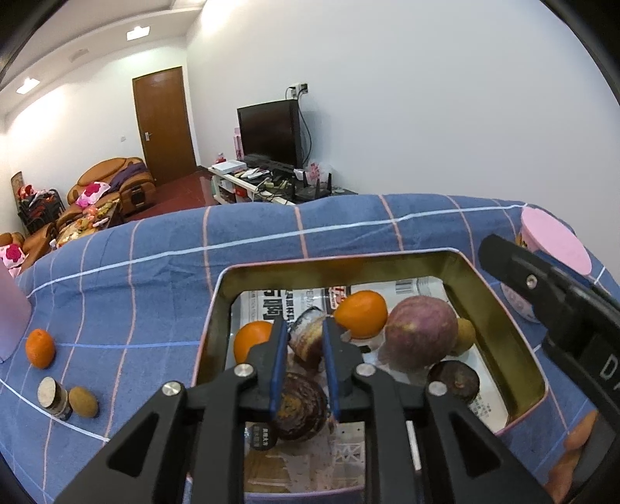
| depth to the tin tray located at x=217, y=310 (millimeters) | 149 |
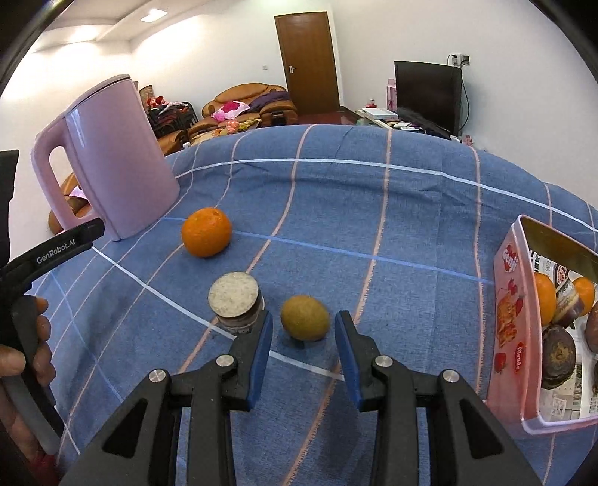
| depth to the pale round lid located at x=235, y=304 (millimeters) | 126 |
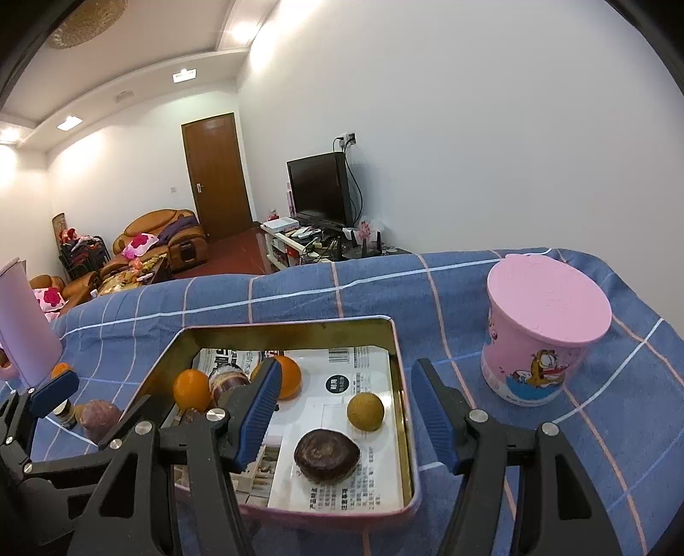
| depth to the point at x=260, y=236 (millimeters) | 3655 |
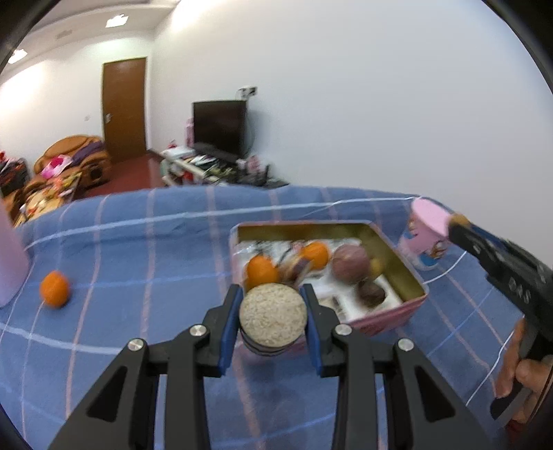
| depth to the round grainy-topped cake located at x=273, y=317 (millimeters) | 91 |
